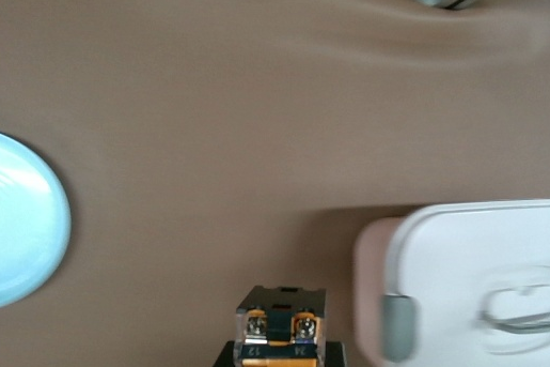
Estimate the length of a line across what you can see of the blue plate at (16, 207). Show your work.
Physical span: about 16.4 cm
Edges: (16, 141), (16, 300)
Span in the image = 300 - 141 = 159 px
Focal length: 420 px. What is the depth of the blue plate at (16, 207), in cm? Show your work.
Distance = focal length * physical span / span in the image = 420 * 16.4 / 159 = 43.3 cm
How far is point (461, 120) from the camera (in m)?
0.585
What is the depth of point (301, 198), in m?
0.527
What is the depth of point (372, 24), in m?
0.534
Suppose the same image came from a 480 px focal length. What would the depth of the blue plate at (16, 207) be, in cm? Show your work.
Distance = focal length * physical span / span in the image = 480 * 16.4 / 159 = 49.5 cm
